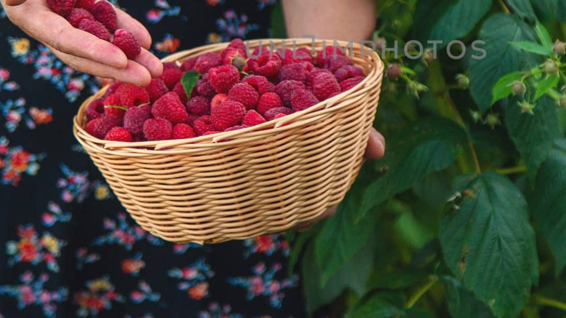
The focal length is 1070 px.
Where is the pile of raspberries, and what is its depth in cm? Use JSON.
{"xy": [221, 94], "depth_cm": 81.8}
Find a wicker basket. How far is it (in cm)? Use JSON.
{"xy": [242, 163], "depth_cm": 74.7}
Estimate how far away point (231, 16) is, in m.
0.994
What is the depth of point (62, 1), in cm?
79.4
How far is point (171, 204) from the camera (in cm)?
76.9
